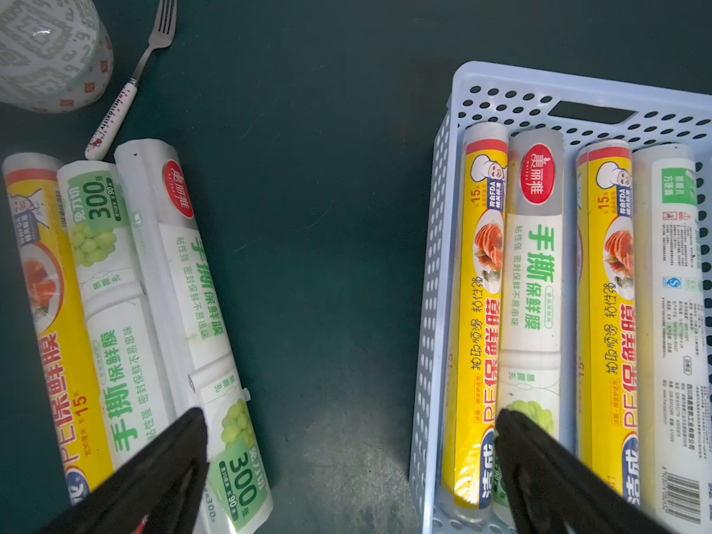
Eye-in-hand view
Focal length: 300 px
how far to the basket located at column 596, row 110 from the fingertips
310 millimetres, roughly.

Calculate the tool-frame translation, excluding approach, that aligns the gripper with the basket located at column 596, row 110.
You'd move 204 millimetres to the right and 81 millimetres up.

